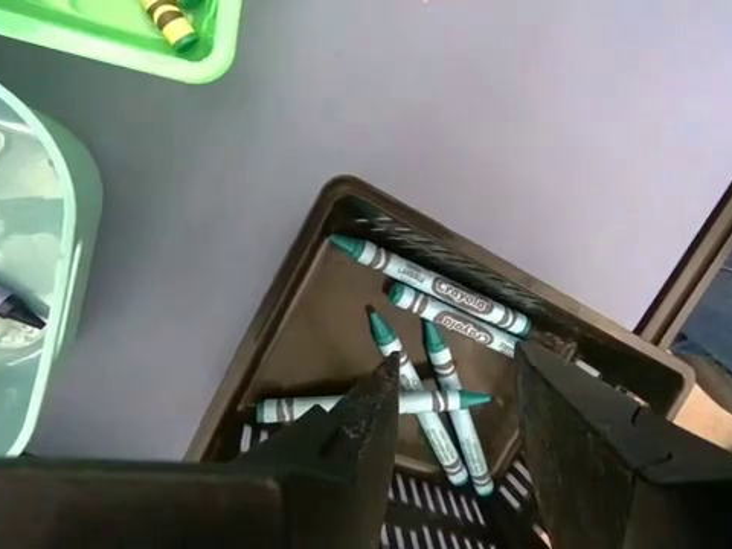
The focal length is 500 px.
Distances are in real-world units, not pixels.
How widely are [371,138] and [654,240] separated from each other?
0.469 feet

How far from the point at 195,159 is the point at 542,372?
13.7 centimetres

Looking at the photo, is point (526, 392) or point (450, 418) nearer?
point (526, 392)

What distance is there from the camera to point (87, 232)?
138 mm

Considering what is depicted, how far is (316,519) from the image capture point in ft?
0.125

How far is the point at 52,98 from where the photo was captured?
160 mm

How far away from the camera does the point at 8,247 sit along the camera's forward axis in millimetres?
164

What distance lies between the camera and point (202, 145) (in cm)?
17.2

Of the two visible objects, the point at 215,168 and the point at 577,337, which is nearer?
the point at 215,168

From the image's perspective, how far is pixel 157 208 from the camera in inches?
6.87

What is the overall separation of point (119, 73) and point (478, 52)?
12.4cm

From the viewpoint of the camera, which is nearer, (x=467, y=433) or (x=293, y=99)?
(x=293, y=99)

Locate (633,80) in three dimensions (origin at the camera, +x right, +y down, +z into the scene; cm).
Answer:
(11.3, -8.2, 20.0)

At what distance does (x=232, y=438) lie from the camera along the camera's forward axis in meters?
0.183

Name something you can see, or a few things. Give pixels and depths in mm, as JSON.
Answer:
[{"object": "black tray", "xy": [302, 330], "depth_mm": 195}]

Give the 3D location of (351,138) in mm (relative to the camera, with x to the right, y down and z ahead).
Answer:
(-5, -50, 182)

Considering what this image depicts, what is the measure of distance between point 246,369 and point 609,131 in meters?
0.174

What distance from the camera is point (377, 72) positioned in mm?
178
